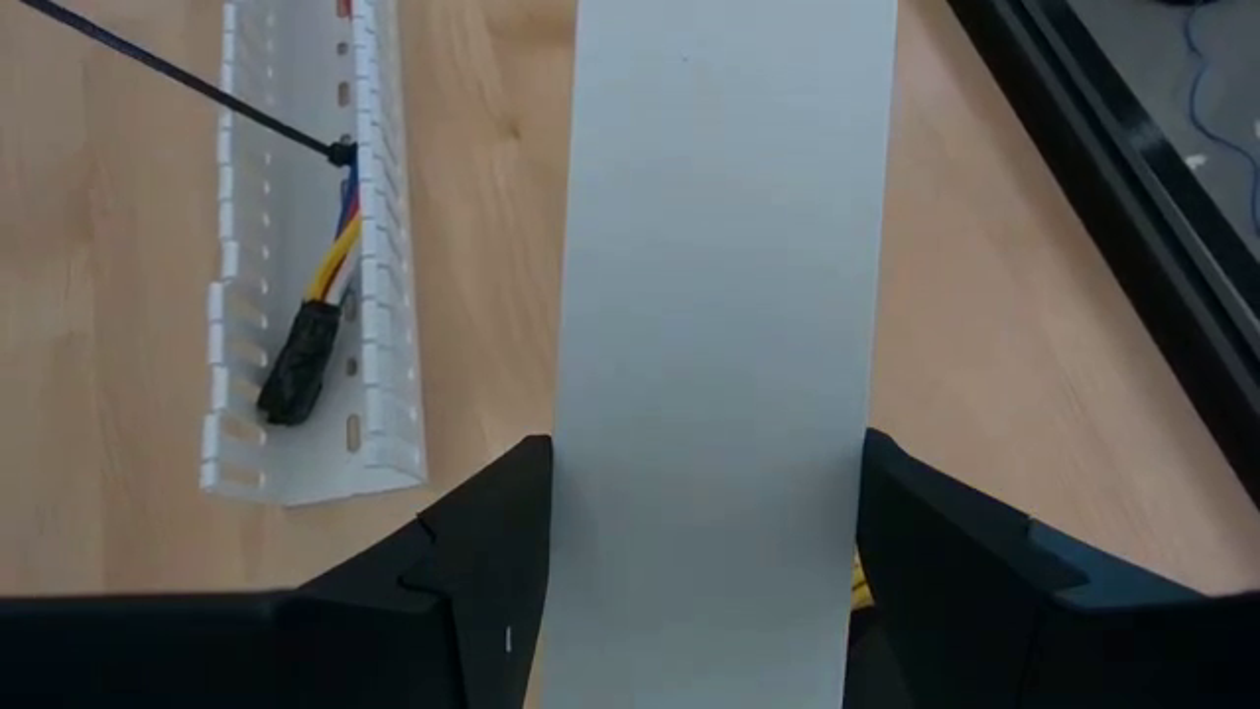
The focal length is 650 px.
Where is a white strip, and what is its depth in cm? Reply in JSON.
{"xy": [733, 91], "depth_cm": 10.4}
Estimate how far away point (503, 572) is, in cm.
7.6
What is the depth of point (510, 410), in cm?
23.8
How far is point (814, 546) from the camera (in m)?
0.10
